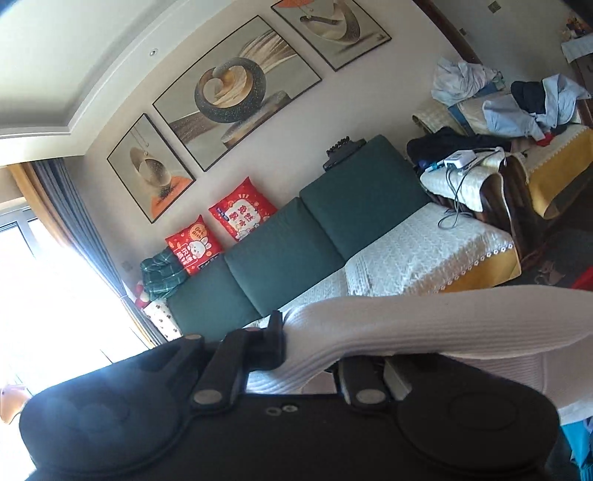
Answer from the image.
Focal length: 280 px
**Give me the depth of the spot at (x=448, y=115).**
122.8 centimeters.

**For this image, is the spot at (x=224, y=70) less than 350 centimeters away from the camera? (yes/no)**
Yes.

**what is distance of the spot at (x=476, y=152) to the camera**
93.6 centimeters.

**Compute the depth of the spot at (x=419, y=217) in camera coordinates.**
129.6 centimeters.

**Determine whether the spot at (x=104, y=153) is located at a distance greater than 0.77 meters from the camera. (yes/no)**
Yes.

